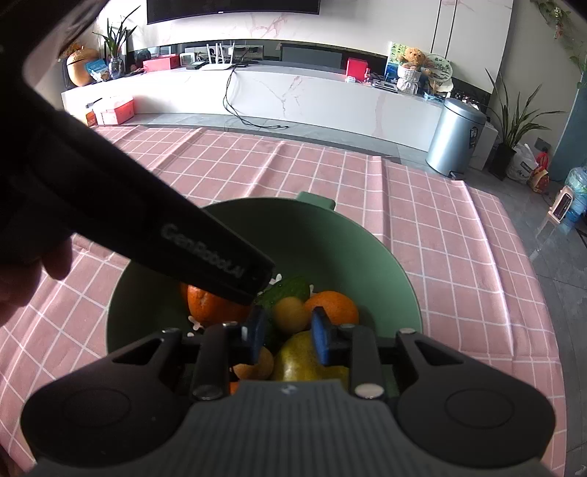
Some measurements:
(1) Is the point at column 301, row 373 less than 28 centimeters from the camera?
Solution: yes
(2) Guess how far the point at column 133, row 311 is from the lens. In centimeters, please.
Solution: 15.9 centimeters
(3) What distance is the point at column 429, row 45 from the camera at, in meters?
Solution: 1.161 meters
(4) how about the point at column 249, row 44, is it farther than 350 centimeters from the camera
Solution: no
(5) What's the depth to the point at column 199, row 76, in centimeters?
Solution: 139.5 centimeters
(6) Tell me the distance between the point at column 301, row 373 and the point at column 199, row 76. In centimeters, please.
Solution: 177.8 centimeters
